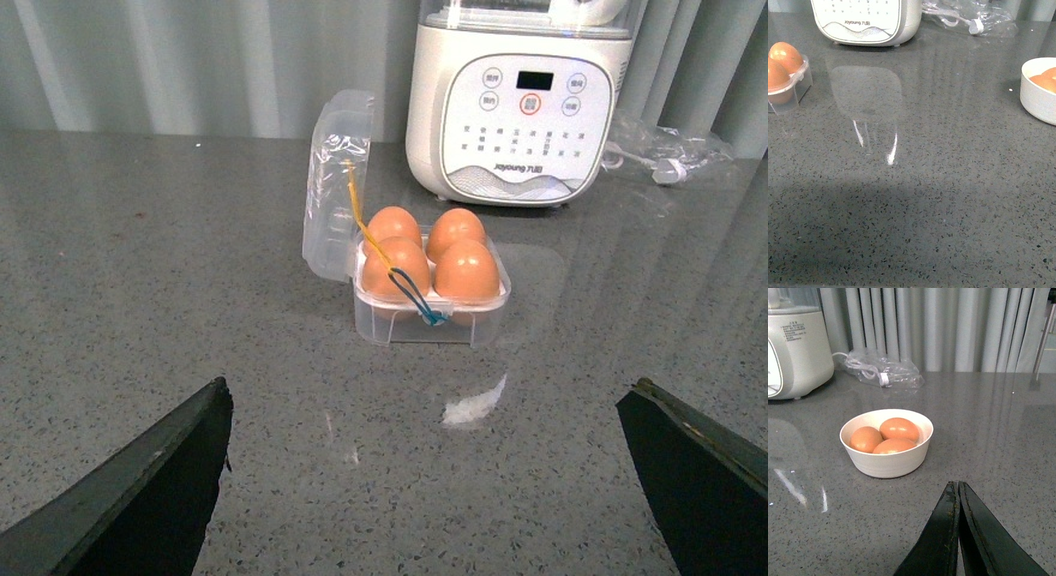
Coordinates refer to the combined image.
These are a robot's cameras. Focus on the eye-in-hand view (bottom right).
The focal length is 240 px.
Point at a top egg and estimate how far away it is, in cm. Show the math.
Pixel: (898, 428)
Opposite edges: (880, 427), (920, 431)
Size in pixels = sqrt((920 - 880)^2 + (431 - 427)^2) = 40 px
True size ≈ 5.7 cm
Distance from the camera = focal length * true size / size in pixels = 240 * 5.7 / 40 = 34.2 cm
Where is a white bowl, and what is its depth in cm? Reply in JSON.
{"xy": [887, 461], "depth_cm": 26.9}
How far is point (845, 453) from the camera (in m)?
0.345
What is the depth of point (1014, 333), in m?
0.673
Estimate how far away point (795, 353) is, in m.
0.458
